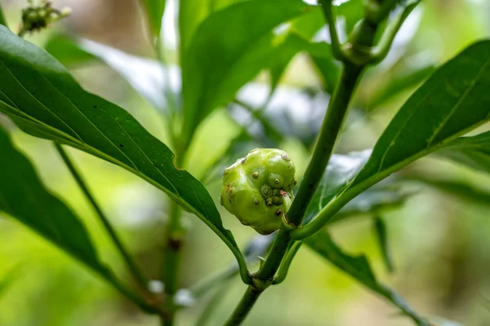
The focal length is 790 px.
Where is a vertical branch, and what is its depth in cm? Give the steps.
Position in the image: (104, 221)
Edge pixels: (55, 143), (147, 289)
Size in pixels = √((147 - 55)² + (289 - 143)²) = 173 px
Real size ≈ 9.9 cm
Depth = focal length · real size / size in pixels = 790 · 9.9 / 173 = 45.2 cm
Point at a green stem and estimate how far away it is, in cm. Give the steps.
Position in the image: (305, 190)
Edge pixels: (236, 324), (358, 68)
Size in pixels = √((358 - 236)² + (324 - 68)²) = 284 px
Real size ≈ 11.8 cm
Depth = focal length · real size / size in pixels = 790 · 11.8 / 284 = 32.8 cm
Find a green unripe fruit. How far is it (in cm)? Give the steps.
Position in the image: (260, 188)
Edge pixels: (249, 226), (270, 148)
Size in pixels = √((270 - 249)² + (226 - 148)²) = 81 px
Real size ≈ 3.5 cm
Depth = focal length · real size / size in pixels = 790 · 3.5 / 81 = 34.1 cm
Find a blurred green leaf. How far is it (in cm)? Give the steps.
Position in the image: (116, 61)
Edge pixels: (51, 38), (168, 85)
Size in pixels = √((168 - 51)² + (85 - 38)²) = 126 px
Real size ≈ 8.5 cm
Depth = focal length · real size / size in pixels = 790 · 8.5 / 126 = 53.3 cm
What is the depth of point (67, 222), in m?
0.472
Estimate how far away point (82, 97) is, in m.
0.342
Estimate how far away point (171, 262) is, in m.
0.500
